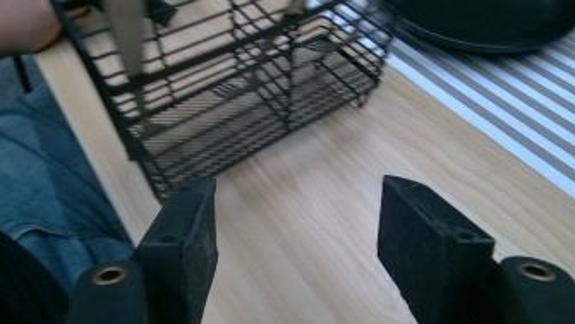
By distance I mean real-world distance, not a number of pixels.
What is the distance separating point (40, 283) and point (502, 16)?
518 mm

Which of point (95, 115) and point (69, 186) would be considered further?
point (69, 186)

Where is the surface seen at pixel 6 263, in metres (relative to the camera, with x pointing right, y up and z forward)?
(-0.230, -0.083, 0.286)

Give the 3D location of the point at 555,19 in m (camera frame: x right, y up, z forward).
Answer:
(0.274, 0.146, 0.403)

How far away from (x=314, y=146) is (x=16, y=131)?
337mm

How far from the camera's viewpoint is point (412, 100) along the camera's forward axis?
1.140 ft

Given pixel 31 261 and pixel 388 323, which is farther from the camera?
pixel 31 261

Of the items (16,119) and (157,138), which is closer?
(157,138)

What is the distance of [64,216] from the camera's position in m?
0.365

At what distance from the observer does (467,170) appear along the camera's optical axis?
0.302 meters

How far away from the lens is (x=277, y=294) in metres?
0.239

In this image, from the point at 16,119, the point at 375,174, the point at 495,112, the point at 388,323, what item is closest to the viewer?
the point at 388,323

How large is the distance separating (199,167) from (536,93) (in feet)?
1.025

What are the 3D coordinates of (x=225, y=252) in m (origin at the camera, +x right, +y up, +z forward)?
(-0.043, -0.063, 0.255)

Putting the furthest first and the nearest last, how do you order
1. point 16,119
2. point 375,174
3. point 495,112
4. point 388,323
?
point 16,119
point 495,112
point 375,174
point 388,323

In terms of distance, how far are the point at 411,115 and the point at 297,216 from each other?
0.471 feet

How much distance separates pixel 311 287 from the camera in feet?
0.796

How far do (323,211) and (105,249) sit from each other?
0.214m

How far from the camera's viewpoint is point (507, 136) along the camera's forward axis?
32.5cm

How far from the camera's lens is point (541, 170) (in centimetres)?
30.5

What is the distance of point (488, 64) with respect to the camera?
37.9 cm

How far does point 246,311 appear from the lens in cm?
23.2

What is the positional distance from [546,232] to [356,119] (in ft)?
0.537
